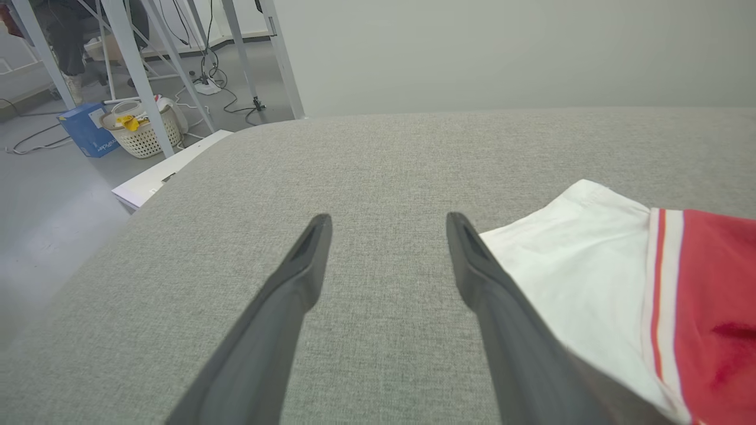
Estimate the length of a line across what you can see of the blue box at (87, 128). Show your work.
Physical size ~ 19.9 cm
Edge pixels: (78, 106), (100, 156)
Apparent size = sqrt((100 - 78)**2 + (156 - 106)**2) = 55 px
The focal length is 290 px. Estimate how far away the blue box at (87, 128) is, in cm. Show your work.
Depth = focal length * physical size / apparent size = 290 * 19.9 / 55 = 104.9 cm
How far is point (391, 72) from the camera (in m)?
0.551
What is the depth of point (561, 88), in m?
0.507
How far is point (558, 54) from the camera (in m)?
0.475
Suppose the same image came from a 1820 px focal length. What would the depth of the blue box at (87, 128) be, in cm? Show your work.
Depth = focal length * physical size / apparent size = 1820 * 19.9 / 55 = 658.5 cm
